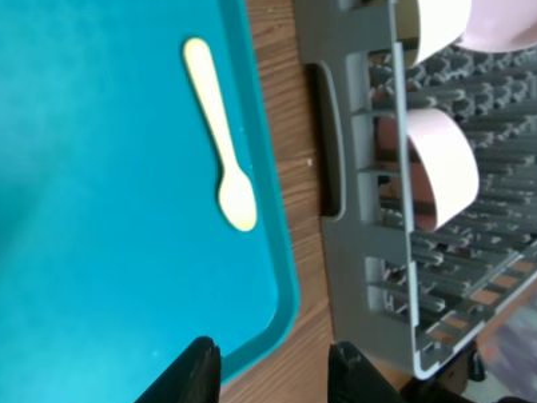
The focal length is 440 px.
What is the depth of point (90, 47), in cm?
29.2
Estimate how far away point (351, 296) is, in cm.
45.5
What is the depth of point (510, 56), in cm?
61.8
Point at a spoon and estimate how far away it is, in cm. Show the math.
Location: (237, 199)
Opposite edges: (198, 38), (244, 231)
Size in the image = √((244 - 198)² + (231 - 38)²) = 198 px
True size ≈ 16.2 cm
Depth = focal length × true size / size in the image = 440 × 16.2 / 198 = 36.0 cm
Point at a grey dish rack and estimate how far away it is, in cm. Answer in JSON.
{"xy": [400, 295], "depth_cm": 41.4}
